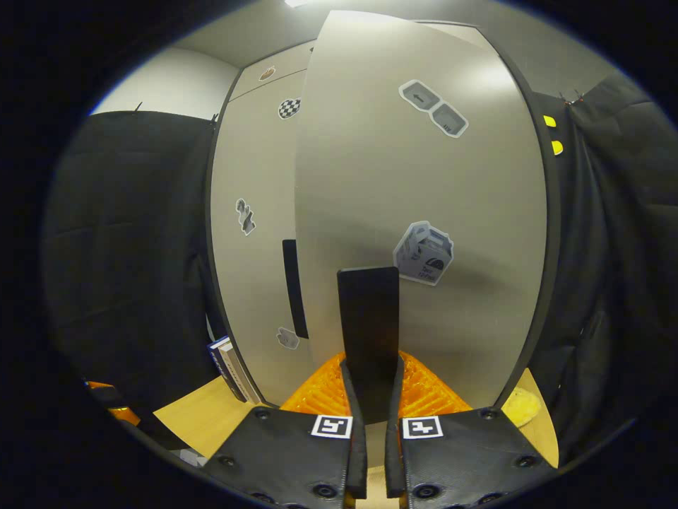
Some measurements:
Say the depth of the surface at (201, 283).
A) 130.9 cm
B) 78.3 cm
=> B) 78.3 cm
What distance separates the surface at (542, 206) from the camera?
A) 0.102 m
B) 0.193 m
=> A) 0.102 m
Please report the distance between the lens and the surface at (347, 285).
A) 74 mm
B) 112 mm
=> B) 112 mm
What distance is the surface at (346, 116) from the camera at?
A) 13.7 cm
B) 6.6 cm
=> A) 13.7 cm
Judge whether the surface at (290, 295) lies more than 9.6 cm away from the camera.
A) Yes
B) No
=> A) Yes
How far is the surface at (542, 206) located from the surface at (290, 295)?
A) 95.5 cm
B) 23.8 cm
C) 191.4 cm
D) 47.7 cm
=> B) 23.8 cm
